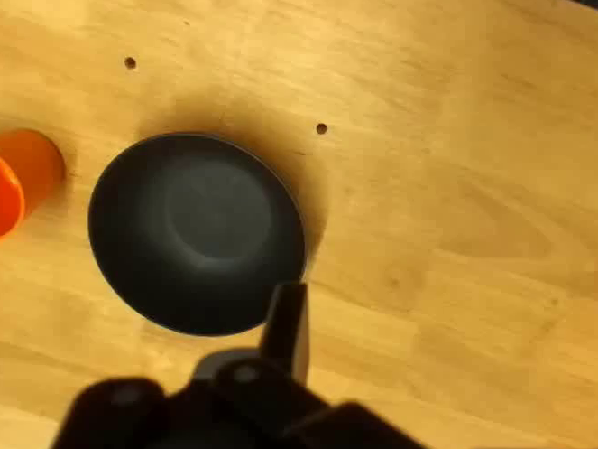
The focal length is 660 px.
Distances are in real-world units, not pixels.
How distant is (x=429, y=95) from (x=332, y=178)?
105 millimetres

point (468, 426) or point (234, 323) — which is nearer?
point (234, 323)

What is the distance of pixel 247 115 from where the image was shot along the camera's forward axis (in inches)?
21.43

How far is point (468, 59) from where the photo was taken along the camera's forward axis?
0.50 metres

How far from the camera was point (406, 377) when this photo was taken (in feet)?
2.01

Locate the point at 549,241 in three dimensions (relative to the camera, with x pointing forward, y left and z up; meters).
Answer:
(0.540, -0.211, -0.014)

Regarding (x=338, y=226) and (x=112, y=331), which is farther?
(x=112, y=331)

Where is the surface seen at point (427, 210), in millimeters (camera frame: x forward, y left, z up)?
(548, -108, 11)

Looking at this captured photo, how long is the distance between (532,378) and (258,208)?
0.29 m

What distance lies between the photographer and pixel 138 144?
1.635 feet

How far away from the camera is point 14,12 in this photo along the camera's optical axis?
548mm

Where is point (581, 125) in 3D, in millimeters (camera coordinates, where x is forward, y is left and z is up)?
(502, -222, 78)

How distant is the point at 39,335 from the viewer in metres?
0.66

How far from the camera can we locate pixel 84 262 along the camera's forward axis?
2.043ft

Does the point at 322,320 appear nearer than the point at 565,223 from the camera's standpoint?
No

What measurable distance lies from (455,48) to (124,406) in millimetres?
449

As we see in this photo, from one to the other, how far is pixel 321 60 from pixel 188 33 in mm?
106

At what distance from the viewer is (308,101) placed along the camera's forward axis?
1.745 ft

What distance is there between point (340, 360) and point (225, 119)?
24.3cm

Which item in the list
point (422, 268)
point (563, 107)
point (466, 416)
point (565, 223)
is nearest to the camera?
point (563, 107)

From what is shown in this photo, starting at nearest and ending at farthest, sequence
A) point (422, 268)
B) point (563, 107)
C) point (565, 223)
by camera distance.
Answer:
point (563, 107) < point (565, 223) < point (422, 268)

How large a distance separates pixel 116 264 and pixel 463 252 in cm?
28.5

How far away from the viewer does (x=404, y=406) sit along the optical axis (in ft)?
2.06
